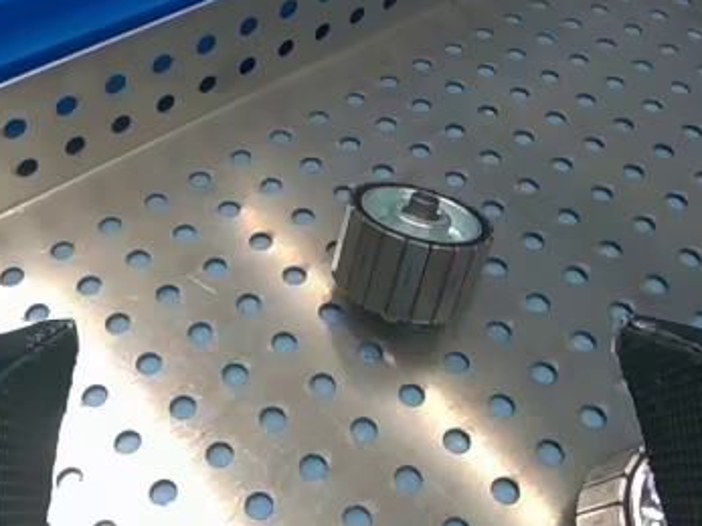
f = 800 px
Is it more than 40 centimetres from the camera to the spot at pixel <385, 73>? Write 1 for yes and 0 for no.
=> 0
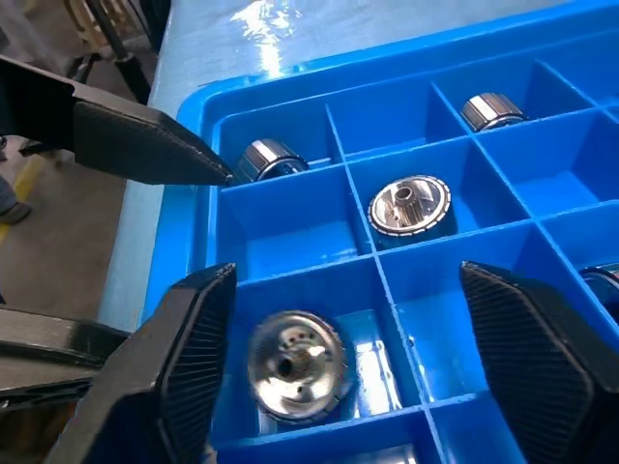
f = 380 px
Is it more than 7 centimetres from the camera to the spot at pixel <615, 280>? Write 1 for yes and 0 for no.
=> 1
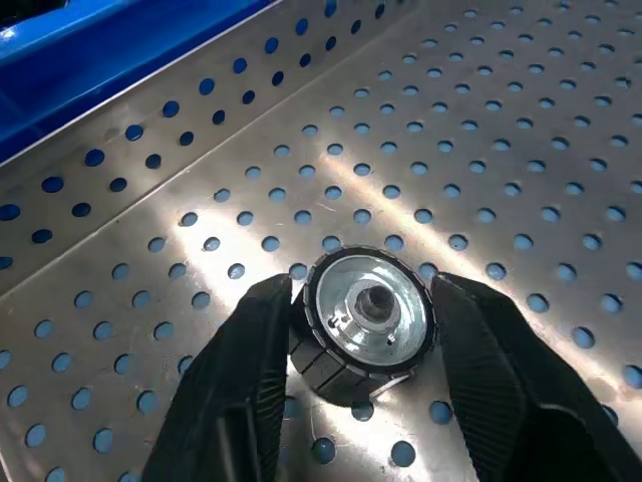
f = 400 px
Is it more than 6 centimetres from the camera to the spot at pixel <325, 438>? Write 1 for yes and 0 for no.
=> 1
